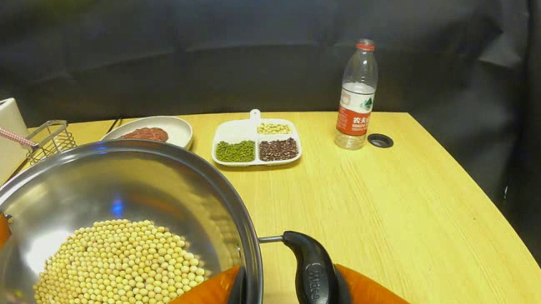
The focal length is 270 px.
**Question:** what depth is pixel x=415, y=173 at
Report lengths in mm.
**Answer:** Roughly 417 millimetres from the viewpoint.

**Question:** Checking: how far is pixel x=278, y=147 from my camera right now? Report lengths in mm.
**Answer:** Its depth is about 479 millimetres.

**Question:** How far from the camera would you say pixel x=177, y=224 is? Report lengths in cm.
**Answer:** That's 21.5 centimetres.

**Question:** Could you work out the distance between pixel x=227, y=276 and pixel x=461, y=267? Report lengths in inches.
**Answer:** Straight line: 11.8 inches.

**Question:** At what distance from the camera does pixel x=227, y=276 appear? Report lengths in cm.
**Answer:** The camera is 12.2 centimetres from pixel x=227, y=276.

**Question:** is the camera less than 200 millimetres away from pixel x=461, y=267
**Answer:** no

